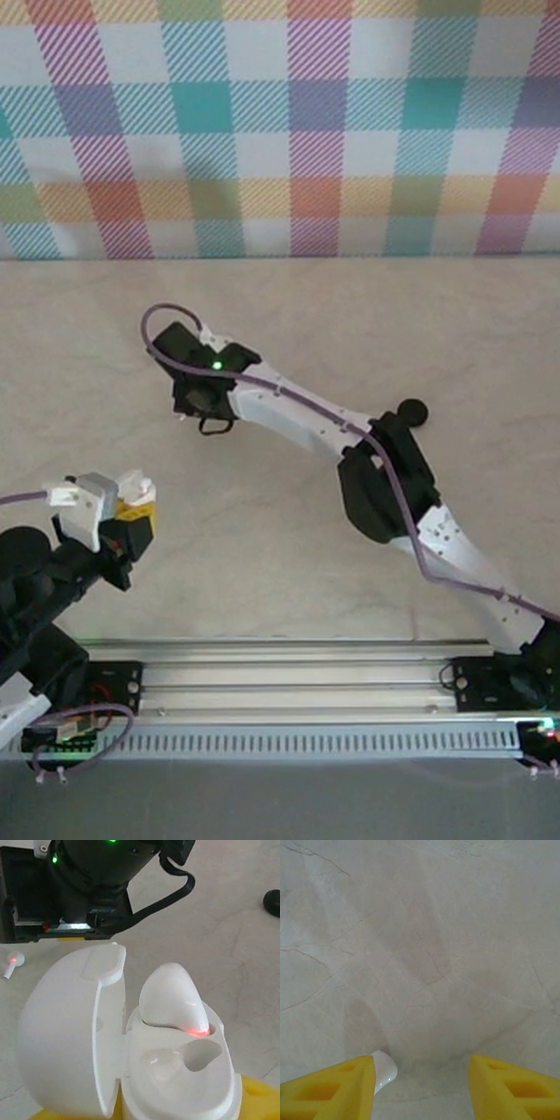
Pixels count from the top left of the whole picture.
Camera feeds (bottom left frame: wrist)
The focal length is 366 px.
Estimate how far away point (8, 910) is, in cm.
28.0
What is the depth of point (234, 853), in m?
0.63
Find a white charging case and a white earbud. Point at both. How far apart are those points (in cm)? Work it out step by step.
White charging case: pixel (181, 1095), depth ≈ 6.1 cm
White earbud: pixel (173, 1001), depth ≈ 7.6 cm
Difference in the image plane ≈ 1.4 cm
Depth difference = 7.6 - 6.1 = 1.5 cm
Total distance = √(difference in the image plane² + depth difference²) = √(1.4² + 1.5²) = 2.1 cm
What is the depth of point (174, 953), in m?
0.42
